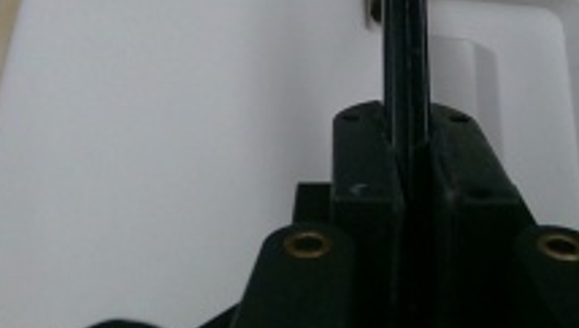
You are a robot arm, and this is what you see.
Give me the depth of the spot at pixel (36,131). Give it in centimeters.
11.7 cm
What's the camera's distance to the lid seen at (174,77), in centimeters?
12.8 cm
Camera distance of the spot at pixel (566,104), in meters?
0.140 m
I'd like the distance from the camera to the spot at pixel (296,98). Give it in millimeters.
131 mm
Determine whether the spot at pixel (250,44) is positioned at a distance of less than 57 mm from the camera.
no
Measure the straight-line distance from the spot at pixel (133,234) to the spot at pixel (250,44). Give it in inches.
2.0 in
